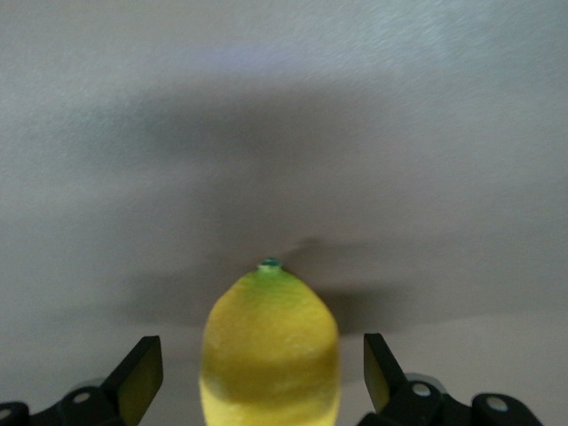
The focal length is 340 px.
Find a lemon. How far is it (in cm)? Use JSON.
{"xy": [271, 350], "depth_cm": 13.0}
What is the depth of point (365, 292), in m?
0.17
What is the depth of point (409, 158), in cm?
14.1
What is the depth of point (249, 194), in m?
0.15
